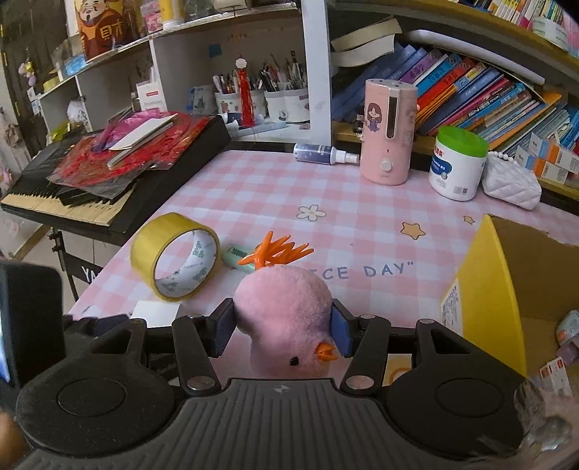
Q: Would you say the point at <355, 133> sits under 71 cm away from the camera?
A: yes
Q: Say how far the point at <161, 47> is from the point at <205, 171>.
A: Best guess: 39.9 cm.
Q: How much is the distance from the point at <374, 285> to the point at <355, 133>?
A: Roughly 33.4 cm.
Q: Range to the point at <205, 171>?
A: 50.1 cm, roughly.
Q: Please tell me the depth of the point at <374, 285> as seen from the camera.
A: 27.3 cm from the camera.
Q: Quick check: how far is the point at <81, 160> from the point at <404, 233>?
A: Looks like 68.0 cm.
Q: Estimate the camera's range to the point at <65, 306>.
A: Maybe 121.3 cm.
